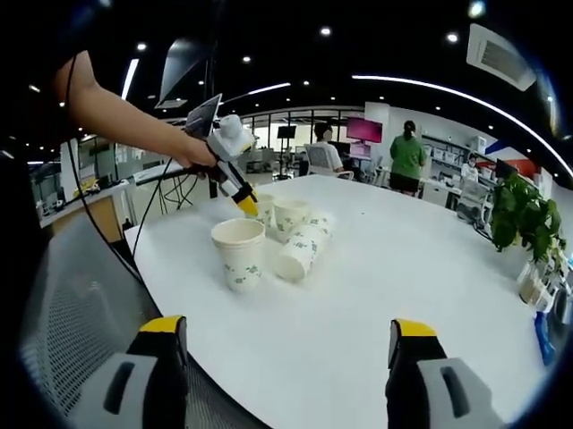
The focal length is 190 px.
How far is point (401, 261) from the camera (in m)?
0.354
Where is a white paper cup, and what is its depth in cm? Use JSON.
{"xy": [237, 245], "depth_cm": 23.2}
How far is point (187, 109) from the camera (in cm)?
428.6
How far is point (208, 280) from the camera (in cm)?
28.8
